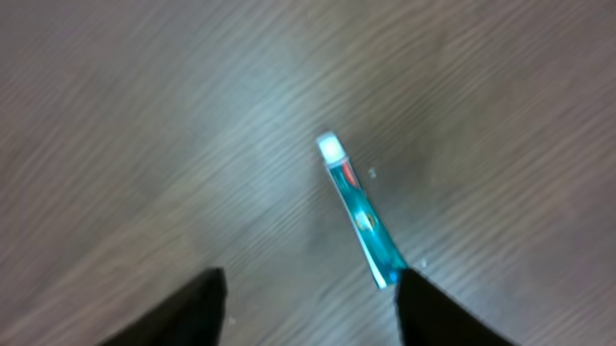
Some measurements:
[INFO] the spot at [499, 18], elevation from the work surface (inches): 0.0
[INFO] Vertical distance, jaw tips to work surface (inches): 7.3
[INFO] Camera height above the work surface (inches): 10.9
